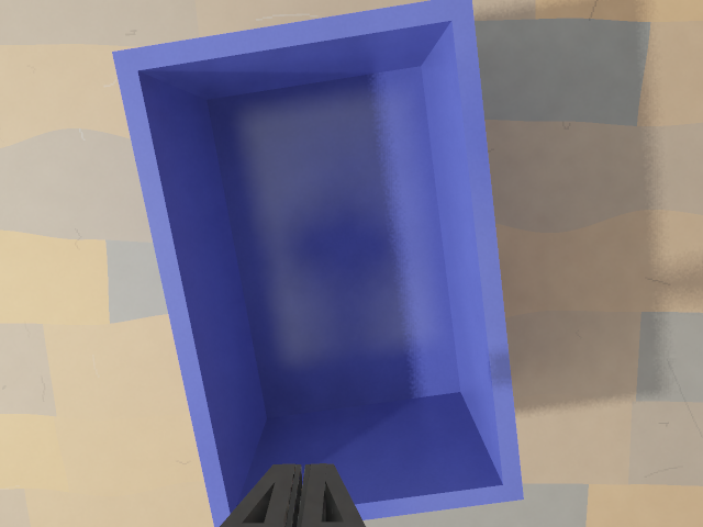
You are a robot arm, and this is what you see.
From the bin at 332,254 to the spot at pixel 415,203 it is 4 centimeters.
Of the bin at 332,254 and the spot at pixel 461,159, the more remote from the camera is the bin at 332,254.
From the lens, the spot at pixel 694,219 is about 21 centimeters away.
